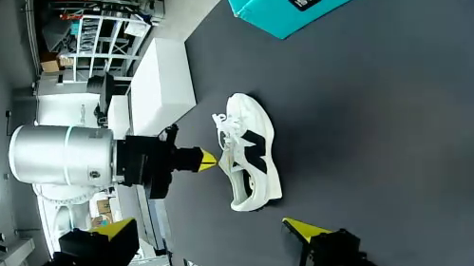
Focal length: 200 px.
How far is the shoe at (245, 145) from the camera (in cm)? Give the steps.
True size ≈ 28.0 cm
Endpoints: (239, 93), (254, 209)
Apparent size = sqrt((254 - 239)^2 + (209 - 93)^2) = 117 px
Depth = focal length * true size / apparent size = 200 * 28.0 / 117 = 47.9 cm
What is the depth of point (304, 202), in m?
0.402
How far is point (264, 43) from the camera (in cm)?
45.2
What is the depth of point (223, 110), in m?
0.606
